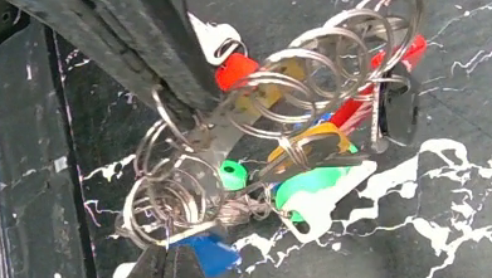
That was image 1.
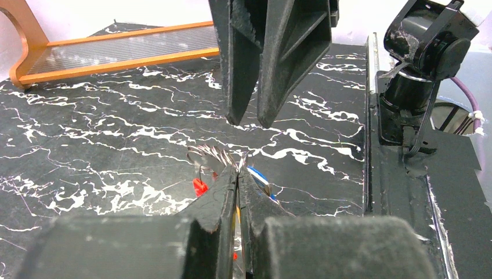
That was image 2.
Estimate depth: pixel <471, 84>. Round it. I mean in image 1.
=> Looks like 27 centimeters.
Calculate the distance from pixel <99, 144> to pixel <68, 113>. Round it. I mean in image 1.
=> About 4 centimeters apart.
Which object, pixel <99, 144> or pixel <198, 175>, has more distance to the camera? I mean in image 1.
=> Pixel <99, 144> is further away.
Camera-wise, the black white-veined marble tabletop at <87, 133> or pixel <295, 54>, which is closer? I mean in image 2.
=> Pixel <295, 54> is nearer the lens.
